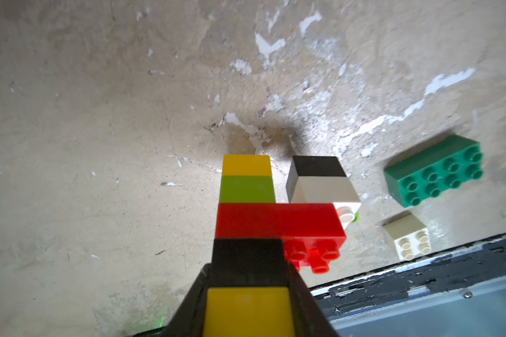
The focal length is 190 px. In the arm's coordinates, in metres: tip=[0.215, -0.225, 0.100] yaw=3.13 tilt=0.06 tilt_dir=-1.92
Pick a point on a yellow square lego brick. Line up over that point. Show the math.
Yellow square lego brick: pixel (247, 313)
Going straight down, the gripper lands at: (248, 182)
Error right in the image ≈ -0.002 m
Error up in the image ≈ 0.011 m (measured parallel to the ground, though from here the point appears below the landing spot)
Image right, in the arm's axes = (cos(yaw), sin(yaw)) = (cos(3.13), sin(3.13)) = (-1.000, 0.012)
Image up, in the arm's axes = (-sin(yaw), cos(yaw)) = (-0.012, -1.000)
Move = error right × image right + error up × image up = -0.002 × (-1.000, 0.012) + 0.011 × (-0.012, -1.000) = (0.002, -0.011) m
Goal = tip + move = (0.215, -0.225) + (0.002, -0.011) = (0.217, -0.236) m
Length of the move = √(0.002² + (-0.011)²) = 0.011 m
Lined up before the move (within 0.02 m)? 0.011 < 0.02, so yes
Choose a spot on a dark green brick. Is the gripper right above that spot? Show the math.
Dark green brick: pixel (434, 171)
Going straight down, the gripper lands at: (248, 182)
Error right in the image ≈ 0.150 m
Error up in the image ≈ 0.019 m
Image right, in the arm's axes = (cos(yaw), sin(yaw)) = (cos(3.13), sin(3.13)) = (-1.000, 0.012)
Image up, in the arm's axes = (-sin(yaw), cos(yaw)) = (-0.012, -1.000)
Move = error right × image right + error up × image up = 0.150 × (-1.000, 0.012) + 0.019 × (-0.012, -1.000) = (-0.150, -0.017) m
Goal = tip + move = (0.215, -0.225) + (-0.150, -0.017) = (0.065, -0.242) m
Length of the move = √((-0.150)² + (-0.017)²) = 0.151 m
Lined up (within 0.02 m)? 0.151 ≥ 0.02, so no
